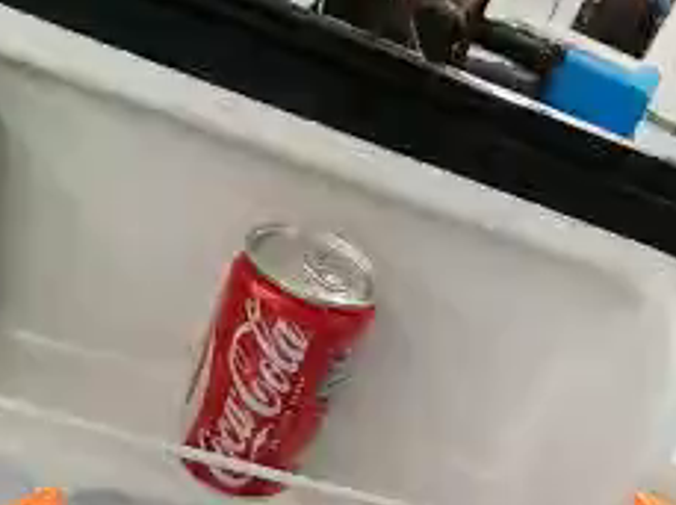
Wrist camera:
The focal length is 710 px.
<question>will need to grip the red Coca-Cola can located at (290, 320), how wide is it
Use cm.</question>
<answer>5.2 centimeters</answer>
<question>In the real world, how long is the red Coca-Cola can located at (290, 320) (cm)?</question>
<answer>9.4 centimeters</answer>
<question>distance from camera to the red Coca-Cola can located at (290, 320) (cm)?</question>
<answer>24.3 centimeters</answer>
